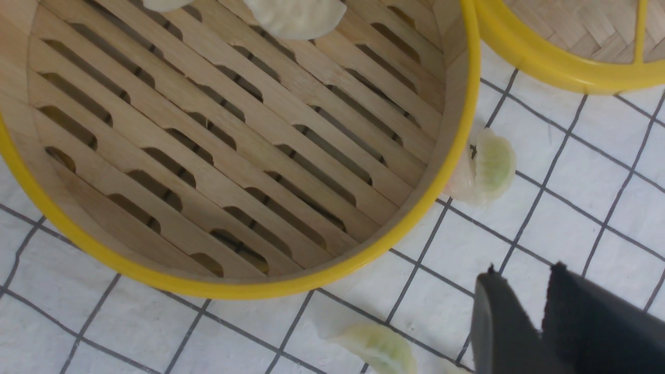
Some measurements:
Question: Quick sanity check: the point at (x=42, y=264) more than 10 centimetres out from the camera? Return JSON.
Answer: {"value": true}

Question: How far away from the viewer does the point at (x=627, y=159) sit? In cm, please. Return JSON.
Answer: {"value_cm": 30.0}

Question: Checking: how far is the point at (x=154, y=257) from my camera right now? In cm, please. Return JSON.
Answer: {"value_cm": 23.0}

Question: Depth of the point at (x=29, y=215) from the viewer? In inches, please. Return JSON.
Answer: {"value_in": 9.9}

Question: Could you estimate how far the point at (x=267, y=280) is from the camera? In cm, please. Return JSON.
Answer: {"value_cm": 21.4}

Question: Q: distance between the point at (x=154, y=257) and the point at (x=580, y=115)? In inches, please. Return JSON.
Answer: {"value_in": 10.4}

